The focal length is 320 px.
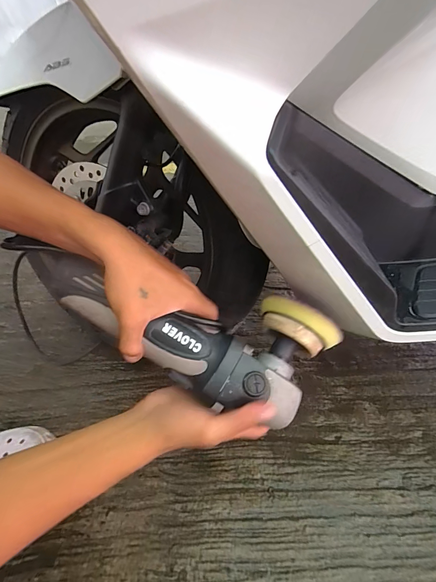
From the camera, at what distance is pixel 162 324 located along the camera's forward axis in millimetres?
323

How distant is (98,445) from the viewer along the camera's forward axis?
0.288 metres

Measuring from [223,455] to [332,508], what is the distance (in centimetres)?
17.4

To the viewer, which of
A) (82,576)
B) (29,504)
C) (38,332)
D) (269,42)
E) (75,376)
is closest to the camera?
(269,42)

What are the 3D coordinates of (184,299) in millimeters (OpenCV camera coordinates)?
(-33, 8, 317)

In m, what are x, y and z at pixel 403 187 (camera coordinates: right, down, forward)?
(0.205, -0.114, 0.354)

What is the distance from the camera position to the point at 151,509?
0.465 meters

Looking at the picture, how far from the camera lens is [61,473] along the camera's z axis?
0.272 meters

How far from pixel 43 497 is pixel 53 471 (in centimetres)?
1.9

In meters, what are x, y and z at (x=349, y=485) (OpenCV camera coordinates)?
(0.202, 0.297, 0.491)

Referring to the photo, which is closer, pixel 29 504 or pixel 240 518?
pixel 29 504

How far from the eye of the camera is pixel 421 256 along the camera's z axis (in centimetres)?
42.2

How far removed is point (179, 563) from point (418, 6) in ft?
1.960

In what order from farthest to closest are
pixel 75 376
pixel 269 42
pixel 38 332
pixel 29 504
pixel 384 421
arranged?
pixel 38 332
pixel 75 376
pixel 384 421
pixel 29 504
pixel 269 42

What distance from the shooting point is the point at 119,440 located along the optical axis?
291 millimetres

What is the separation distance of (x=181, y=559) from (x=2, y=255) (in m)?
0.866

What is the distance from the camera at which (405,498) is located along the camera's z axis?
1.580 ft

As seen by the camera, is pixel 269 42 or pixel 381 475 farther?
pixel 381 475

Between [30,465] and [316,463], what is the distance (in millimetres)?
415

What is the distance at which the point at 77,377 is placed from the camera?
631mm

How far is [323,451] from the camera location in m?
0.525

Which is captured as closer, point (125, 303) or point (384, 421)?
point (125, 303)

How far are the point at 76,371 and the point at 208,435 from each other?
1.467 feet
